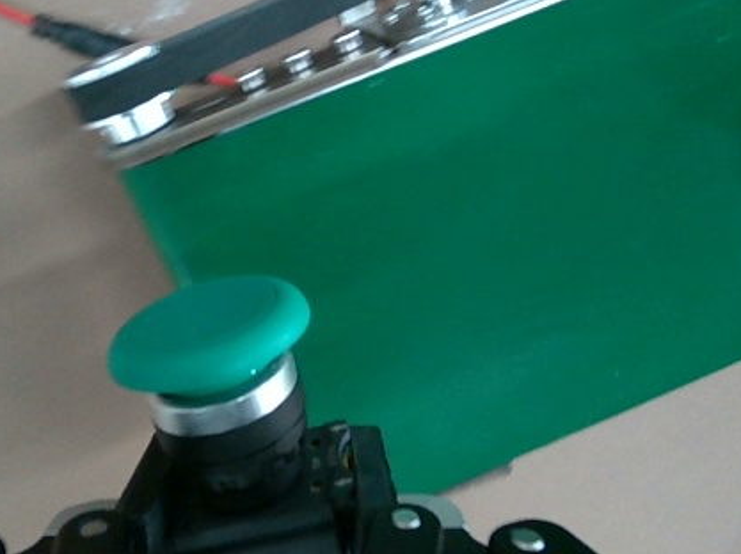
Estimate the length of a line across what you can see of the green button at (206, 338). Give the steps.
Physical span ~ 4.0 cm
Endpoints: (108, 363), (308, 313)
Span in the image = sqrt((308 - 108)**2 + (363 - 313)**2) = 206 px
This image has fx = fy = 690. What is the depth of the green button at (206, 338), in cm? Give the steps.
Depth = focal length * physical span / span in the image = 690 * 4.0 / 206 = 13.4 cm
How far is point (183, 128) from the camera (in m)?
0.19
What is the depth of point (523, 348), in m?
0.23
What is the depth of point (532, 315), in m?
0.23
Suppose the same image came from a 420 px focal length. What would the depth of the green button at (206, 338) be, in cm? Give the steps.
Depth = focal length * physical span / span in the image = 420 * 4.0 / 206 = 8.2 cm
